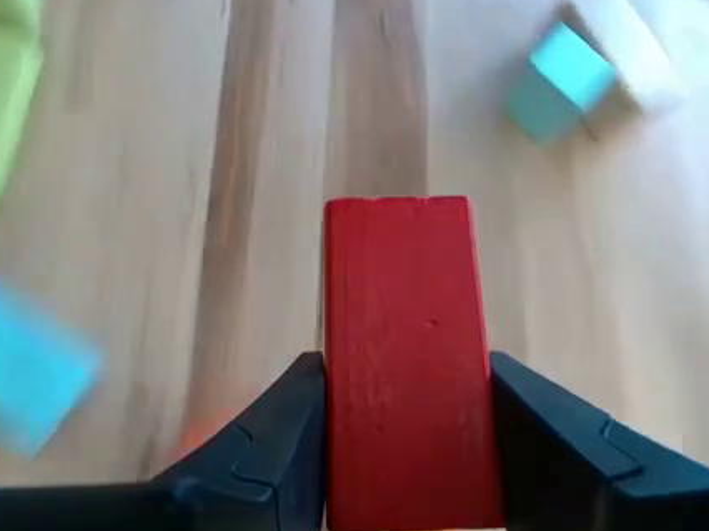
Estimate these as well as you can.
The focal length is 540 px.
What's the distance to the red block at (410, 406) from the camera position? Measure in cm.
8.9 cm from the camera.
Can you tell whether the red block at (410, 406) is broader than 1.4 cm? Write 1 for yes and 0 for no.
1
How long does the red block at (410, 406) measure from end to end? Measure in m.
Estimated 0.059 m.
